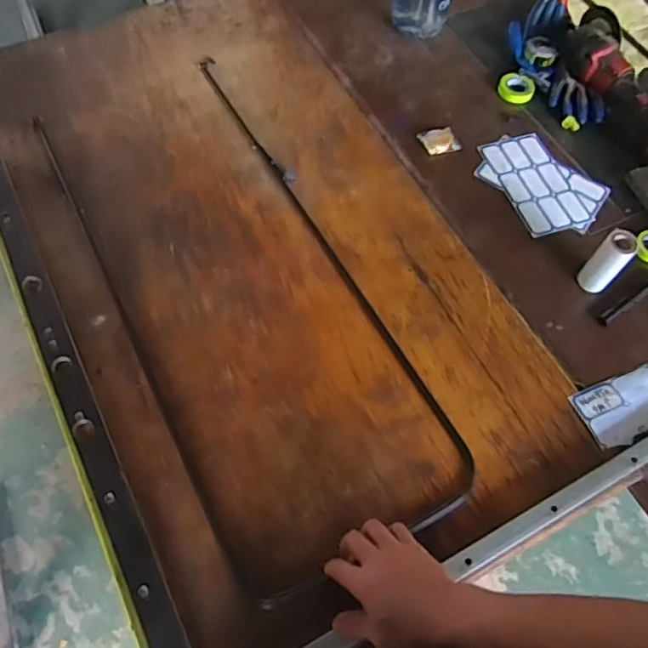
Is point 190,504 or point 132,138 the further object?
point 132,138

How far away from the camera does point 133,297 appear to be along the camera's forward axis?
86.3 cm

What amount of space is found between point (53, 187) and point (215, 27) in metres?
0.47

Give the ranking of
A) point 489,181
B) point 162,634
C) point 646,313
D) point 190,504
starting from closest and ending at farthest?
point 162,634 < point 190,504 < point 646,313 < point 489,181

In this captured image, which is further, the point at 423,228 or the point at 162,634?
the point at 423,228

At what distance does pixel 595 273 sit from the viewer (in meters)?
0.87

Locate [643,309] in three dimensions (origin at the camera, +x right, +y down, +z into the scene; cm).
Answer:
(47.3, -2.1, 86.3)

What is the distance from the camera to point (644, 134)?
3.300 feet

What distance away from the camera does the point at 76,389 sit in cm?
79.1

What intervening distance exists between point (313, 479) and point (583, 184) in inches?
26.34

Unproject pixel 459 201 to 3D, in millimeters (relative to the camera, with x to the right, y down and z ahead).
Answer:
(231, -209, 991)

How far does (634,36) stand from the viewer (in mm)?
1210

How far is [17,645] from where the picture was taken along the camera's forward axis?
51.80 inches

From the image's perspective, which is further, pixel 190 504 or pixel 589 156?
pixel 589 156

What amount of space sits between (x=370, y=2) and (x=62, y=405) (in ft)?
3.27

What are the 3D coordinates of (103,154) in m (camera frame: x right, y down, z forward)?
(-0.380, -0.292, 1.004)

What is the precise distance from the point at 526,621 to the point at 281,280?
55.6 cm

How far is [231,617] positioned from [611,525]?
1145 mm

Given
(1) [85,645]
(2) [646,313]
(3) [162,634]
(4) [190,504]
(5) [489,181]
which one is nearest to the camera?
(3) [162,634]

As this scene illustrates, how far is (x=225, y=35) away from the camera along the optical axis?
1.14 meters

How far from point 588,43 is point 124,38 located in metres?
0.87

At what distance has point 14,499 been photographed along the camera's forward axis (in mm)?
1472

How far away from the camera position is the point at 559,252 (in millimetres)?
914
